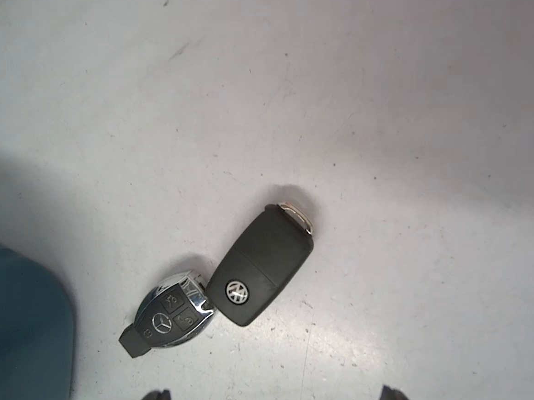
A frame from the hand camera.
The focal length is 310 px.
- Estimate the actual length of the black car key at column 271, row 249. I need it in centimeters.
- 6.5 cm
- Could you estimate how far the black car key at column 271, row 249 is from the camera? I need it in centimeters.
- 15.4 cm
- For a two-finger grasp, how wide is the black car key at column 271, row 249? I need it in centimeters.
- 3.2 cm
